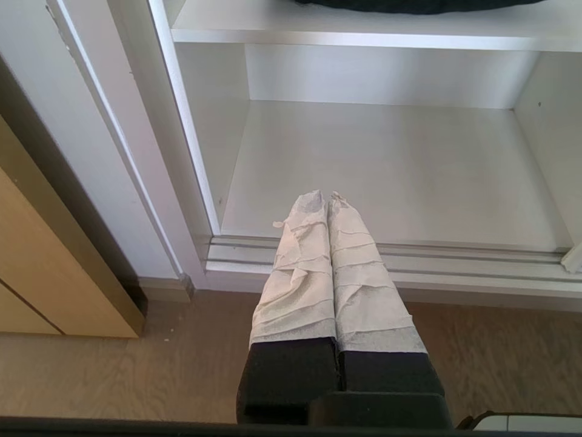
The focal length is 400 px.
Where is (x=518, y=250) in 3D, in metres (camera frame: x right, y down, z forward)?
(0.513, 0.072, 0.889)

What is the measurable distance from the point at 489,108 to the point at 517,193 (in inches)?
13.92

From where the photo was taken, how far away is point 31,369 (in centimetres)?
82.6

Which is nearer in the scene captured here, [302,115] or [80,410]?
[80,410]

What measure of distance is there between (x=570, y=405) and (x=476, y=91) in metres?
0.843

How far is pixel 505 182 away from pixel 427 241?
0.987 feet

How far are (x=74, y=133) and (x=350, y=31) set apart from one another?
0.390m

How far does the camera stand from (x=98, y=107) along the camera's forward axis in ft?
1.555

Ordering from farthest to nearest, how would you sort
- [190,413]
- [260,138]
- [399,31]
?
1. [260,138]
2. [190,413]
3. [399,31]

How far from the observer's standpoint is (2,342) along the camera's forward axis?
2.845 ft

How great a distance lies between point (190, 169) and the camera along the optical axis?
0.737 metres

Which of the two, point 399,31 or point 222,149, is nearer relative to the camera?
point 399,31

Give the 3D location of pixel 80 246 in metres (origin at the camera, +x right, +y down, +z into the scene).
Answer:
(-0.313, 0.042, 0.580)

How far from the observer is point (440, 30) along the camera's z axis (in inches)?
20.89

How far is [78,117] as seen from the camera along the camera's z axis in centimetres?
48.7

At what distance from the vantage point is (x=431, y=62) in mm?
1103

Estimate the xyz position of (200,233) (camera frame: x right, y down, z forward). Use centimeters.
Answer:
(-19.0, 3.1, 82.8)

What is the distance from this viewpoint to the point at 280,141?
3.690 feet

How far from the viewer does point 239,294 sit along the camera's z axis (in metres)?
0.917

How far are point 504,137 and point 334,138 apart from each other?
0.488m

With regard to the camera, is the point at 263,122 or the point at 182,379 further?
the point at 263,122

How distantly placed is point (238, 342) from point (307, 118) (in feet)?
2.237

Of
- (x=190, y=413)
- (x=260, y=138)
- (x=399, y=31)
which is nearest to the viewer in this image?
(x=399, y=31)
